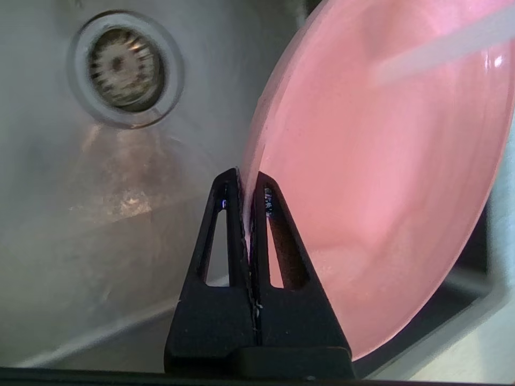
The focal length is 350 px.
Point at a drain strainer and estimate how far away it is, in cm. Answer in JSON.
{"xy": [125, 68], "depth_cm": 36.4}
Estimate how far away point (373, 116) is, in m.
0.177
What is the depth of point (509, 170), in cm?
32.0
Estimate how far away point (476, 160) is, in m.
0.202
